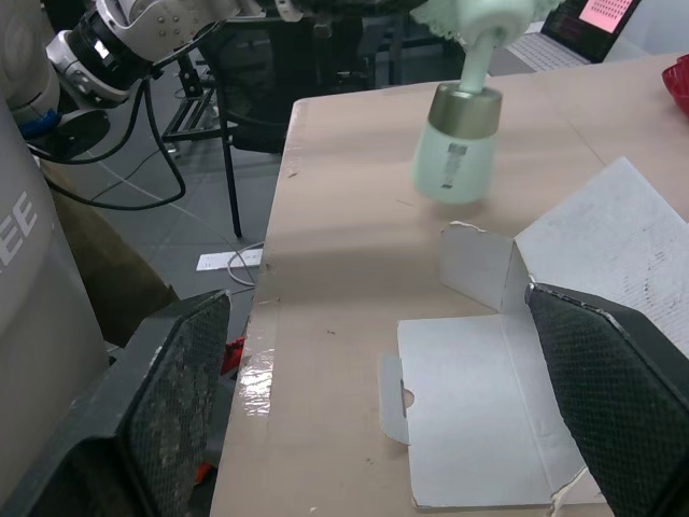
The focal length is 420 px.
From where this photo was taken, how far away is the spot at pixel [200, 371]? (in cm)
The depth is 8.1 centimetres.
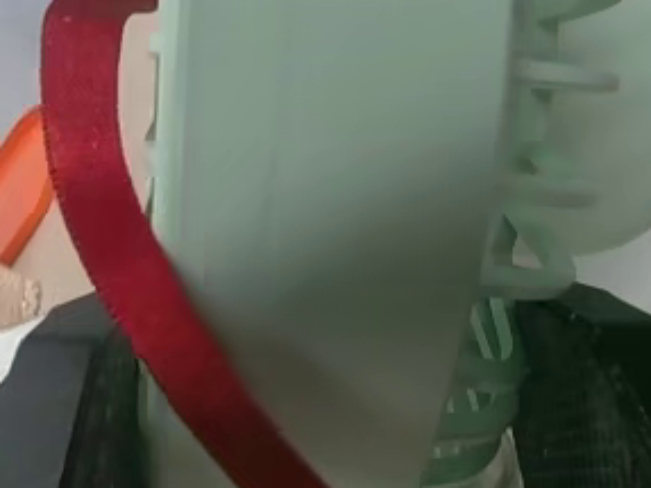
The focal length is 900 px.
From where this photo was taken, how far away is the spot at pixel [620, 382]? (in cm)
The depth is 7.0 centimetres.
